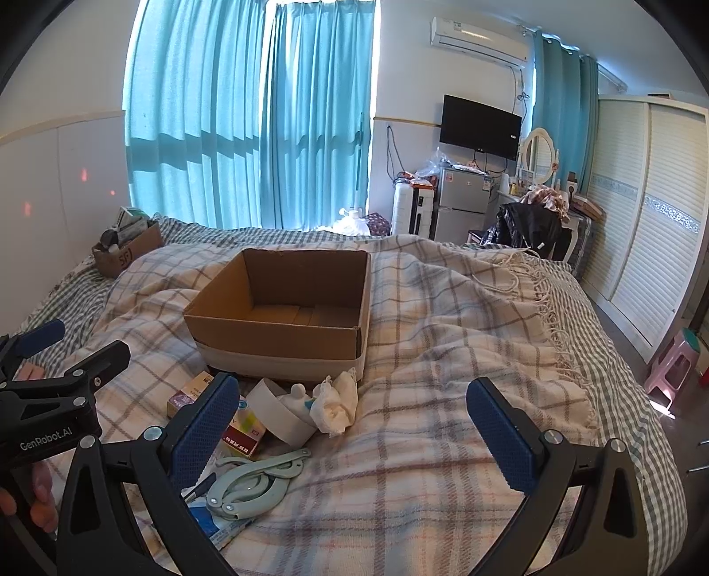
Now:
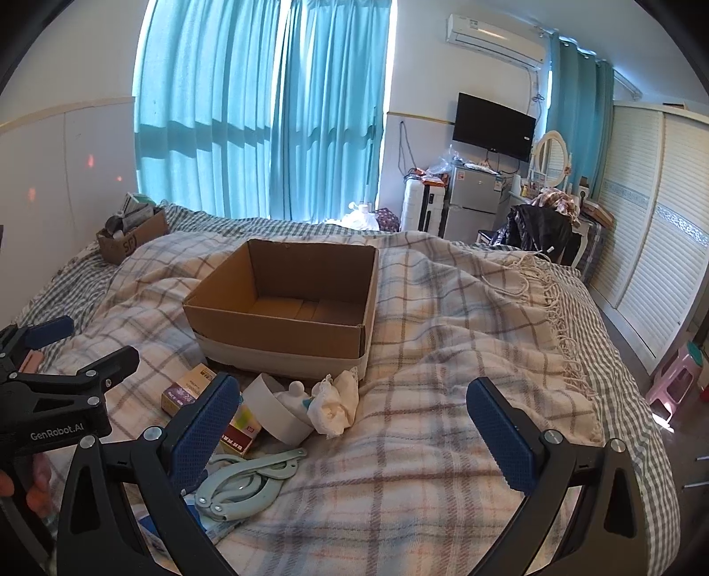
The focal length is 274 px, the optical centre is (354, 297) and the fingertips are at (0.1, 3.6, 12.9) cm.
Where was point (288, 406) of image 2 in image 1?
[291, 408]
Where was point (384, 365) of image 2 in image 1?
[381, 365]
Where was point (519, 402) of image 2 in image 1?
[512, 393]
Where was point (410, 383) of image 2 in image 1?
[407, 381]
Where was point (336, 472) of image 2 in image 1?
[340, 467]
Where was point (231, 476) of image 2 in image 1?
[239, 477]
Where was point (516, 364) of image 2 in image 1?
[508, 358]
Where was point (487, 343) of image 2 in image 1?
[479, 339]
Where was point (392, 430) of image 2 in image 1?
[392, 425]
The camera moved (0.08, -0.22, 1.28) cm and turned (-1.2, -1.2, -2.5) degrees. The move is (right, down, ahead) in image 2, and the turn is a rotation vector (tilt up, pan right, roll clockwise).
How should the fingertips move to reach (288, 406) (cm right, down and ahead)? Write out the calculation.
Match in image 1: (291, 408)
Lens distortion: small
Corrected for the turn = (291, 408) rotated by (1.2, 1.2, 2.5) degrees = (293, 398)
Parallax in y = 398 - 406 = -8 px, too small to triangulate
Estimated depth ≈ 24.4 cm
Right of the camera ≈ -6.3 cm
Down from the camera ≈ 10.5 cm
From the fingertips = (right, down, depth) - fingertips = (-6.3, 10.5, 24.4) - (0.1, 3.6, 12.9) = (-6.4, 6.9, 11.5) cm
Between the fingers? no
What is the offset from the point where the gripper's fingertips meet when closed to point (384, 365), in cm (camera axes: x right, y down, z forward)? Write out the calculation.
Match in image 1: (381, 365)
Lens distortion: small
Corrected for the turn = (381, 365) rotated by (1.2, 1.2, 2.5) degrees = (384, 360)
Parallax in y = 360 - 365 = -5 px, too small to triangulate
Estimated depth ≈ 35.3 cm
Right of the camera ≈ 4.0 cm
Down from the camera ≈ 9.0 cm
From the fingertips = (right, down, depth) - fingertips = (4.0, 9.0, 35.3) - (0.1, 3.6, 12.9) = (3.9, 5.4, 22.4) cm
Between the fingers? no
